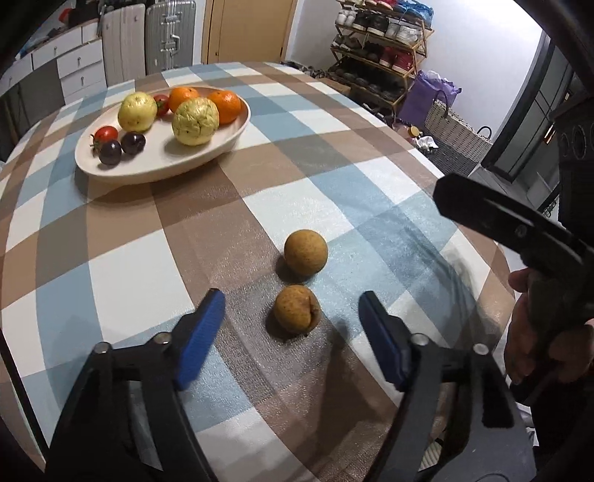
Question: Roughly how far is pixel <151, 264> from pixel <228, 177> in the actual scene?
Answer: 5.1 inches

Question: Need depth of pixel <250, 147> from the camera.
Answer: Close to 11.5 inches.

Question: What distance separates pixel <186, 196> from the camera?
Answer: 8.6 inches.

Question: distance pixel <186, 196> and pixel <335, 317>
Answer: approx 7.3 inches

Question: What's the depth to pixel <228, 177>?
Answer: It's roughly 9.7 inches from the lens.

Question: From where the camera stands, is pixel <151, 264> or pixel <388, 280> closer?
Answer: Pixel <151, 264> is the nearer one.

